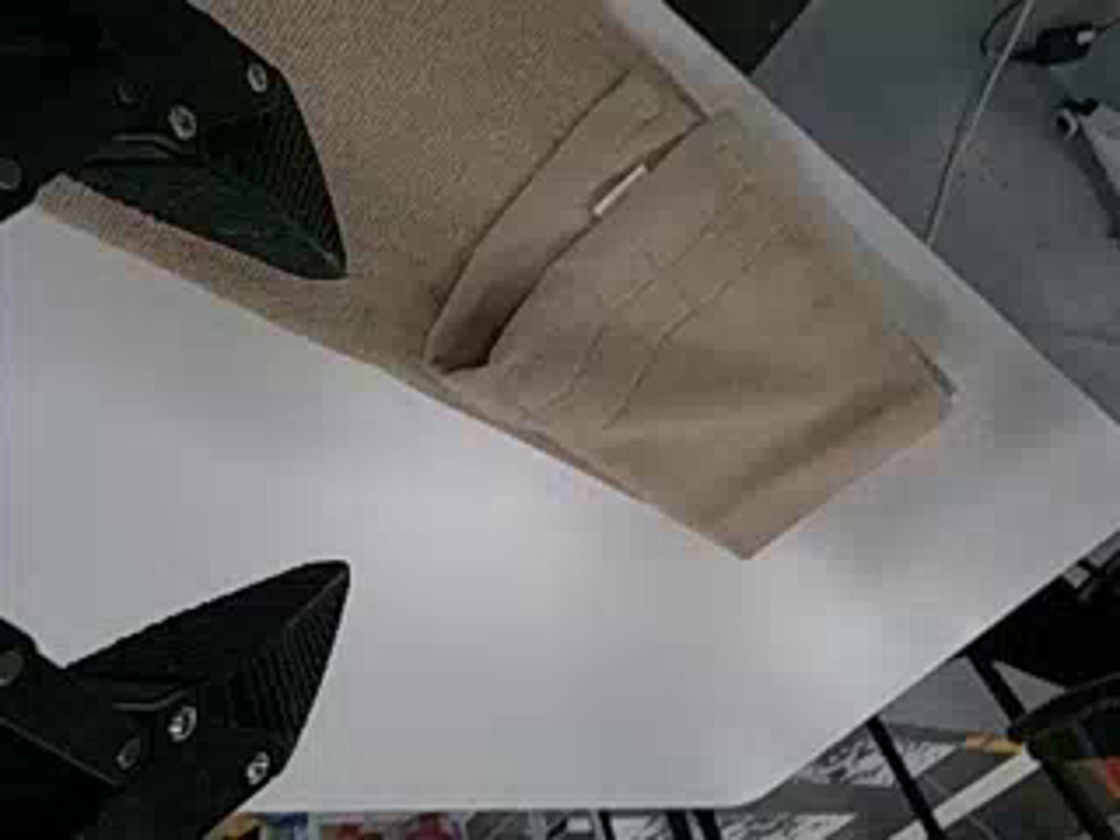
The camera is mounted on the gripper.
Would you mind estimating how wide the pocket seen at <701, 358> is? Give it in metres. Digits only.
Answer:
0.170
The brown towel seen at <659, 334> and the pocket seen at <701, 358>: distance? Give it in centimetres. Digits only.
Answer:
3.3
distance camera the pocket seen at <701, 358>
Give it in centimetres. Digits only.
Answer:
40.1
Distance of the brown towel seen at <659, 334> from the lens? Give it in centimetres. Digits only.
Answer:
37.9
